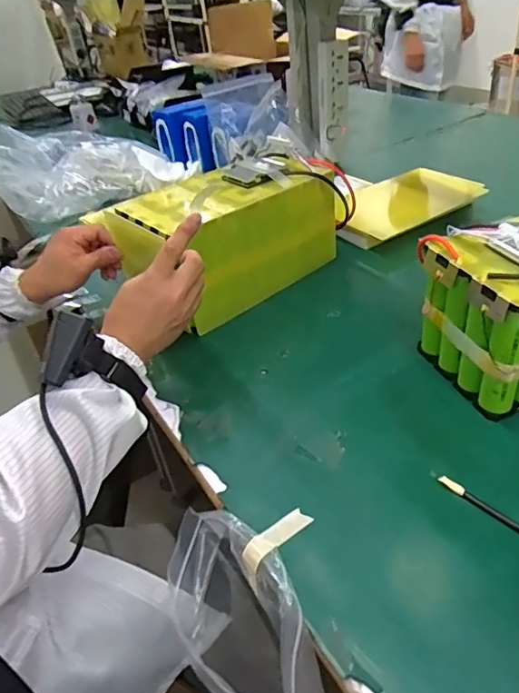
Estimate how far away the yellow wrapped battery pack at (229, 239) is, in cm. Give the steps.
Edges: (126, 277), (336, 199)
Actual size ≈ 32.7 cm
Size in the image = √((336 - 126)² + (277 - 199)²) = 224 px
Focal length ≈ 510 px
Distance = focal length × actual size / size in the image = 510 × 32.7 / 224 = 74.5 cm
